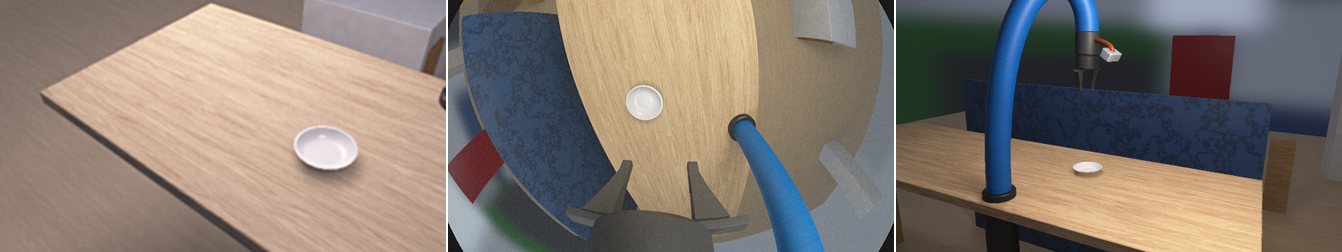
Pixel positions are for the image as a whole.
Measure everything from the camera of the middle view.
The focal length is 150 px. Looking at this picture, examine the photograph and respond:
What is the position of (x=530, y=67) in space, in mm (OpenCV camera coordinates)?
(-617, -257, 421)

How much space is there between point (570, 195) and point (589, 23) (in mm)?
744

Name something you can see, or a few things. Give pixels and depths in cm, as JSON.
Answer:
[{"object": "bowl", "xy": [644, 102], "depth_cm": 39.8}]

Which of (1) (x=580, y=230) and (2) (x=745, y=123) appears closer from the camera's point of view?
(2) (x=745, y=123)

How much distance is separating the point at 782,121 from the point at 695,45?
1.491 meters

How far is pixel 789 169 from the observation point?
5.507 ft

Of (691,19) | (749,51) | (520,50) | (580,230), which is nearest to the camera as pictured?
(691,19)

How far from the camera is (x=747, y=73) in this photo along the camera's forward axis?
35.2 centimetres

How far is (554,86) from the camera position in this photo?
58.7cm

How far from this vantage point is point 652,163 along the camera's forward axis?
513 millimetres

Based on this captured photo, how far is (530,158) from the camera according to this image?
404mm

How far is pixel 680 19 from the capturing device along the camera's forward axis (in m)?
0.294

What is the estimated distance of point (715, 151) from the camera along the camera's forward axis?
0.482 metres

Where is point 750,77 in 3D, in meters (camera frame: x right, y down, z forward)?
(0.216, -0.133, 0.356)

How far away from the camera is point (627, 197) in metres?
1.192

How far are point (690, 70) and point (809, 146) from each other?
2246mm

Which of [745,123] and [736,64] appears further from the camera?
[745,123]

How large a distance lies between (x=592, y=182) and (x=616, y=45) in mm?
797
